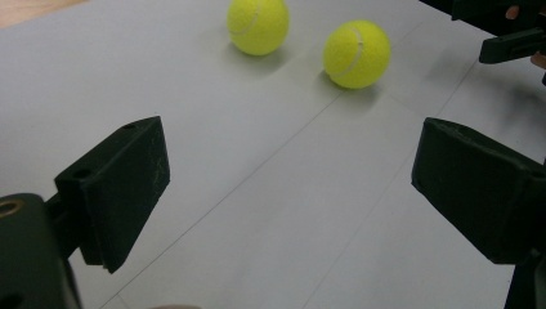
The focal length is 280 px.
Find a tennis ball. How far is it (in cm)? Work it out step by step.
Location: (258, 18)
Endpoints: (228, 27), (287, 27)
Apparent size = 287 - 228 = 59 px
True size ≈ 6.0 cm
Depth = focal length × true size / apparent size = 280 × 6.0 / 59 = 28.5 cm
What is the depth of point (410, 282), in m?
0.200
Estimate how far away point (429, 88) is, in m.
0.331
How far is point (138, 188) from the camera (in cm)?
8.1
